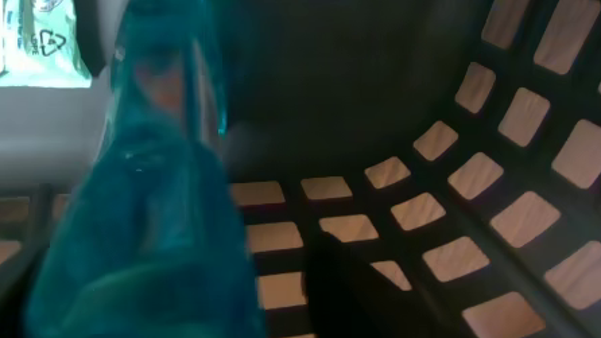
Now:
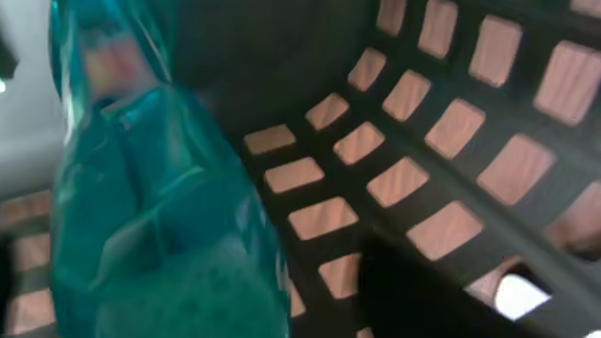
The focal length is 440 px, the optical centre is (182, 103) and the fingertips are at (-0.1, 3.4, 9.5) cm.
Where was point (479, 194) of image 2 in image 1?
[545, 292]
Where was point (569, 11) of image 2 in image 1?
out of view
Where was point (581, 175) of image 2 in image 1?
out of view
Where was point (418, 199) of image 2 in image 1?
[478, 285]
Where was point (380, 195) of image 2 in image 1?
[436, 268]
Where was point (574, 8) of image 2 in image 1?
out of view
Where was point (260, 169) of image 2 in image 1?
[315, 215]
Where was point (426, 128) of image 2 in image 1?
[492, 212]
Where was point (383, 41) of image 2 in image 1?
[457, 117]
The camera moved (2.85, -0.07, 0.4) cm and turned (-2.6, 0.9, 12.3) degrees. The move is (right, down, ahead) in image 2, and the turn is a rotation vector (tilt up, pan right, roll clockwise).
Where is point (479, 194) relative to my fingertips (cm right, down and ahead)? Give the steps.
Same point in image 1: (545, 292)
Lens distortion: small
Without the rotation = (545, 292) rotated by (2.6, -0.9, -12.3) degrees = (557, 189)
Disparity in x = 557 − 479 = 78 px
Pixels from centre = 557 − 182 = 375 px
Depth = (focal length × move right − pixels from centre × move ahead) ÷ disparity = (440 × 2.85 − 375 × 0.4) ÷ 78 = (1254 − 150) ÷ 78 = 1104 ÷ 78 = 14.2 cm
Right of the camera = (x − centre x) × depth ÷ focal length = (479 − 182) × 14.2 ÷ 440 = 9.6 cm
Down from the camera = (y − centre y) × depth ÷ focal length = (194 − 103) × 14.2 ÷ 440 = 2.9 cm
Offset = (right, down, depth) − fingertips = (9.6, 2.9, 14.2) − (-0.1, 3.4, 9.5) = (9.7, -0.5, 4.7) cm
If I closed now, would that point be between the fingertips? no
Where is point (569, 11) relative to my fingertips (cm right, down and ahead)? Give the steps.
Same point in image 1: out of view, so can't triangulate
Estimated depth ≈ 11.7 cm
Right of the camera = (x − centre x) × depth ÷ focal length = (569 − 182) × 11.7 ÷ 440 = 10.3 cm
Down from the camera = (y − centre y) × depth ÷ focal length = (11 − 103) × 11.7 ÷ 440 = -2.4 cm
Offset = (right, down, depth) − fingertips = (10.3, -2.4, 11.7) − (-0.1, 3.4, 9.5) = (10.4, -5.8, 2.2) cm
If I closed now, would that point be between the fingertips? no
